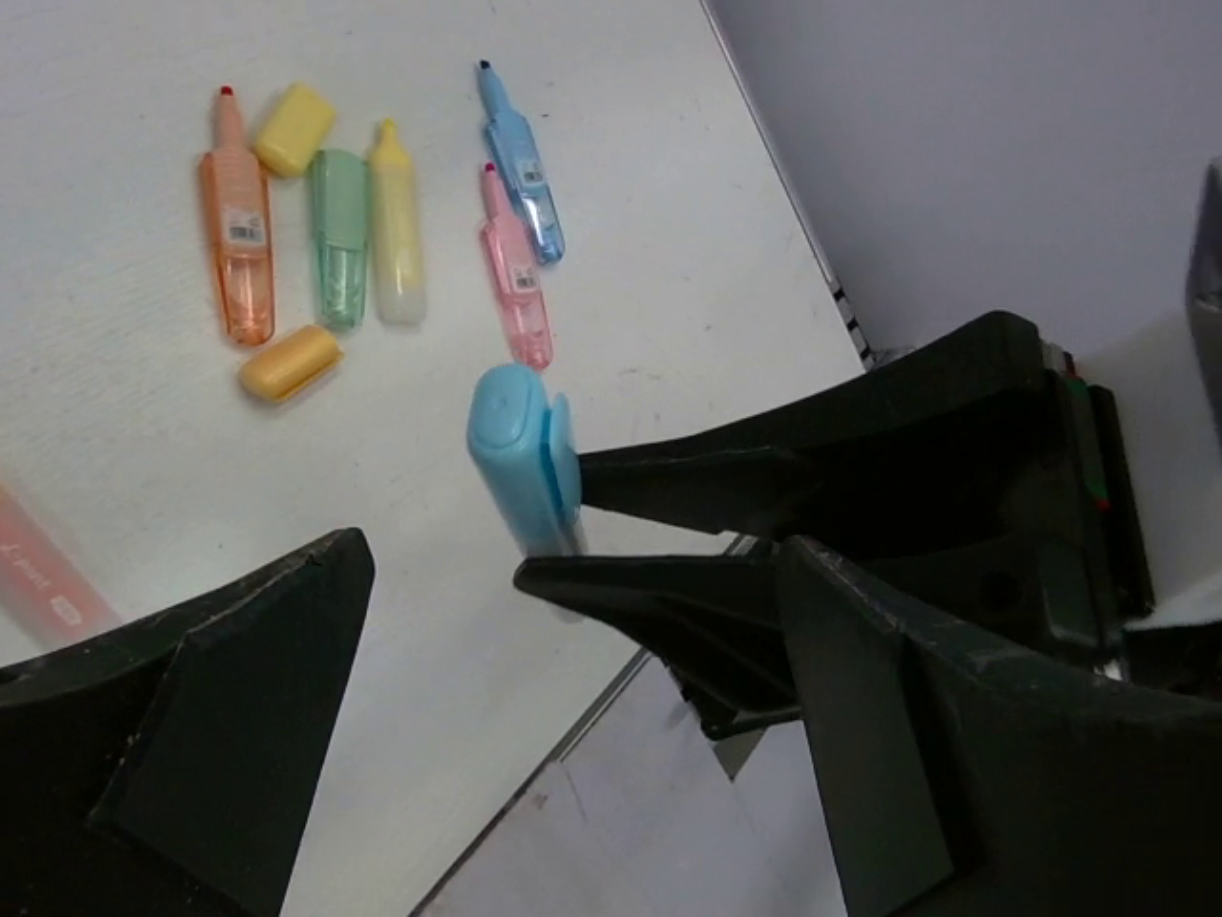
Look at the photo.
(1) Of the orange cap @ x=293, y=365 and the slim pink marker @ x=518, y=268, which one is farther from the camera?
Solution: the slim pink marker
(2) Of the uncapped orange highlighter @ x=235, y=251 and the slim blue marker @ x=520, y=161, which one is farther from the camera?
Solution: the slim blue marker
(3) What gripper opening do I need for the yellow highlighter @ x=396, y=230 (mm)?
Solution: 23 millimeters
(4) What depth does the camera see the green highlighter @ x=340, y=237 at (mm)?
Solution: 355 millimeters
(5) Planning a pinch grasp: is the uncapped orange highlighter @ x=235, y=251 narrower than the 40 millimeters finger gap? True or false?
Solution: true
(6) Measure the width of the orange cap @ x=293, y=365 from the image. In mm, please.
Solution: 22 millimeters
